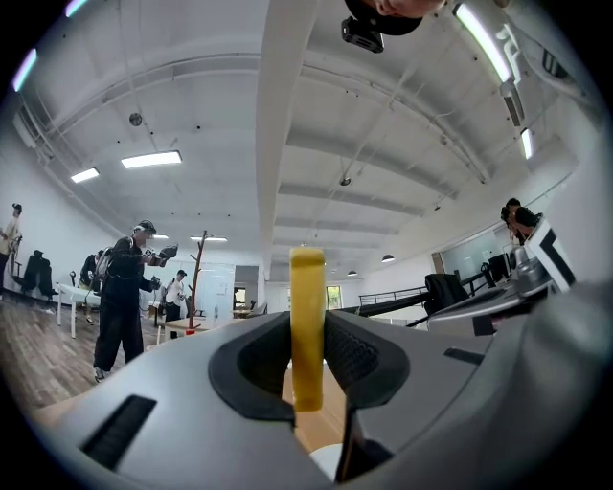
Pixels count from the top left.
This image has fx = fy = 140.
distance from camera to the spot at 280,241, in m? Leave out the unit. 6.384
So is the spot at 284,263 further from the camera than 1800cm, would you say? no
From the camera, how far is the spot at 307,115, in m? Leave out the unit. 1.932
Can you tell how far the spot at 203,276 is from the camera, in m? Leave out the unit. 4.854
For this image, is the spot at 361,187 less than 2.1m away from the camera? no
